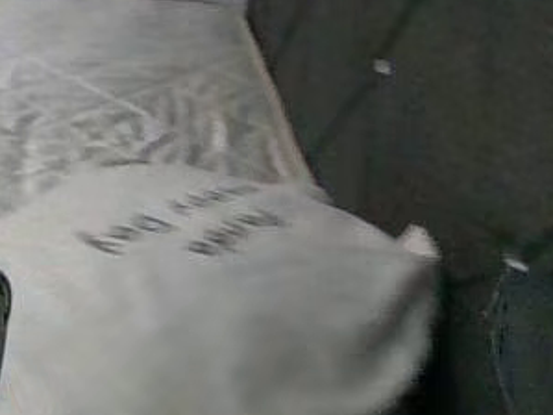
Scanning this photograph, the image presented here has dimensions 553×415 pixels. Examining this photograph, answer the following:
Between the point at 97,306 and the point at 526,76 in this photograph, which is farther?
the point at 526,76

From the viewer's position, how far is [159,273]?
1.341 ft

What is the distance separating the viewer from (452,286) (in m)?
0.53

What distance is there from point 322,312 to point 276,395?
7.4 centimetres

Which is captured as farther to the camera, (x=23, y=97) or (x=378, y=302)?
(x=23, y=97)

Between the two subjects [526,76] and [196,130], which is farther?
[196,130]

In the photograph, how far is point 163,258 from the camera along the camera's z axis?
1.384 feet

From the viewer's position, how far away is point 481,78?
517mm

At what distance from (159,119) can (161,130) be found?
2.8 cm

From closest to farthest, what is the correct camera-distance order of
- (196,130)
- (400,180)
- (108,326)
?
(108,326), (400,180), (196,130)

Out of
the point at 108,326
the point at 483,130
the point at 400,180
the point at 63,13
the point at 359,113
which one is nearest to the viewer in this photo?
the point at 108,326

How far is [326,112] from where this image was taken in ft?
2.76

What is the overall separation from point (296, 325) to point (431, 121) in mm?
231

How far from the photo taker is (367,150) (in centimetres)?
71.1

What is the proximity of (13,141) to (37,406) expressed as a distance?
58.8 centimetres

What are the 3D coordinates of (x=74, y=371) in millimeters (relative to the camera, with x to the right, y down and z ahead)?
(-93, 75, 334)

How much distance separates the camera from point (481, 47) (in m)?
0.52

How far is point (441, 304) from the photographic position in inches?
20.86

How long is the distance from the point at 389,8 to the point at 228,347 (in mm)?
403

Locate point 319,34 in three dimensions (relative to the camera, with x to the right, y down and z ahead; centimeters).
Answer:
(4.6, -19.7, 88.9)

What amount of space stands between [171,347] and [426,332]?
201mm

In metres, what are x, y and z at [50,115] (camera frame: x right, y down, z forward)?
(-0.278, -0.112, 0.907)

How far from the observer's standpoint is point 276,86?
1.06 meters
